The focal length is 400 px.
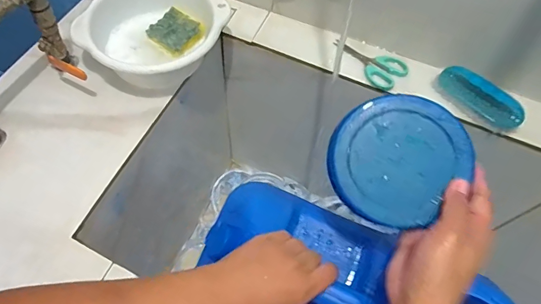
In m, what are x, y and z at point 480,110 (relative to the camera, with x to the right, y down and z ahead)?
(0.297, -0.062, 0.627)

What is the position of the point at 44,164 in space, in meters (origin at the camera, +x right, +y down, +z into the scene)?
(-0.318, 0.019, 0.530)

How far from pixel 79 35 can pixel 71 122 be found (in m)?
0.13

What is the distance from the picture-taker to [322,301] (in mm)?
403

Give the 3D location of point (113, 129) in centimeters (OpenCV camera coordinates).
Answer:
(-23.5, -3.3, 57.3)

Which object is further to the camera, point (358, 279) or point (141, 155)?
point (141, 155)

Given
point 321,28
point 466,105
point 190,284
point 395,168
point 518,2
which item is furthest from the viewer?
point 321,28

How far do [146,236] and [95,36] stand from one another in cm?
49.4

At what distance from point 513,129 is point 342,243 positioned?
1.061 ft

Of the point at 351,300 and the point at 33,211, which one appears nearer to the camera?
the point at 351,300

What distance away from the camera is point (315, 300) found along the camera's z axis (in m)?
0.40

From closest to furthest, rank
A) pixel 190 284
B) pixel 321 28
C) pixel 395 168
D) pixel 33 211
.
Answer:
pixel 190 284, pixel 395 168, pixel 33 211, pixel 321 28

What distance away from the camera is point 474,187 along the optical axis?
37.9 centimetres

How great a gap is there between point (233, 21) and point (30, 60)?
0.35 m

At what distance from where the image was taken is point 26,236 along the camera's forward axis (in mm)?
482

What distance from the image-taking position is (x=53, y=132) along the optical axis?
55.5 centimetres

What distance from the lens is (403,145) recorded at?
38.5 centimetres

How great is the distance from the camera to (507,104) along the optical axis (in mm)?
606

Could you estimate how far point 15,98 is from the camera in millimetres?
573

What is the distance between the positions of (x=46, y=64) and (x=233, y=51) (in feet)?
1.05

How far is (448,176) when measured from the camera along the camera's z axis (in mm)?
377

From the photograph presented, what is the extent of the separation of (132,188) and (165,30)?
10.27 inches

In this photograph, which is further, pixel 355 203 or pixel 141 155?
pixel 141 155
